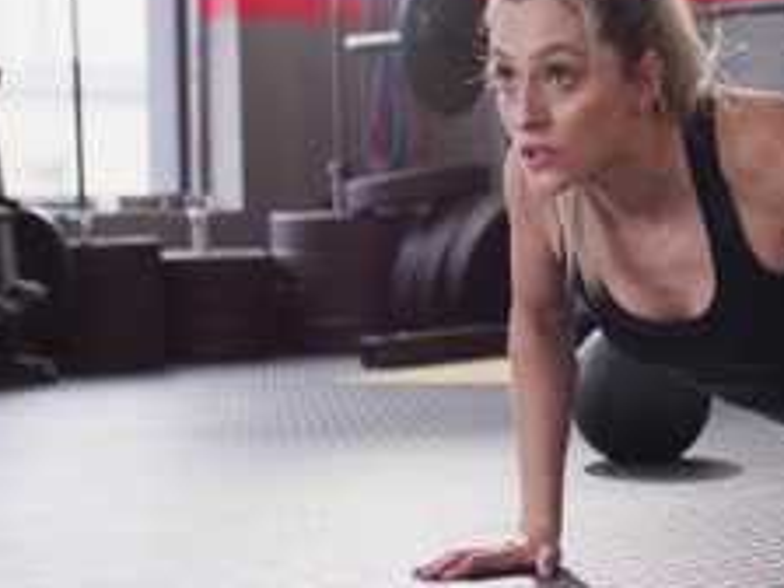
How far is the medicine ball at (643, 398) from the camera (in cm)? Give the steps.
Edges: (577, 353), (707, 420)
Real size ≈ 20.9 cm
Size in pixels = √((707 - 577)² + (420 - 353)²) = 146 px
Focal length ≈ 2060 px
Depth = focal length × real size / size in pixels = 2060 × 20.9 / 146 = 294.9 cm
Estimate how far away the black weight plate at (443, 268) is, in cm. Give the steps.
Edges: (479, 197), (435, 325)
Real size ≈ 35.8 cm
Size in pixels = √((479 - 435)² + (325 - 197)²) = 135 px
Depth = focal length × real size / size in pixels = 2060 × 35.8 / 135 = 546.3 cm
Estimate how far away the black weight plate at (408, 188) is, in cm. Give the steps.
Edges: (343, 195), (491, 181)
Real size ≈ 40.2 cm
Size in pixels = √((491 - 343)² + (195 - 181)²) = 149 px
Depth = focal length × real size / size in pixels = 2060 × 40.2 / 149 = 555.8 cm
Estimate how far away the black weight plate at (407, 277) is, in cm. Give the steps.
Edges: (415, 227), (398, 328)
Real size ≈ 27.6 cm
Size in pixels = √((415 - 398)² + (328 - 227)²) = 102 px
Depth = focal length × real size / size in pixels = 2060 × 27.6 / 102 = 557.4 cm
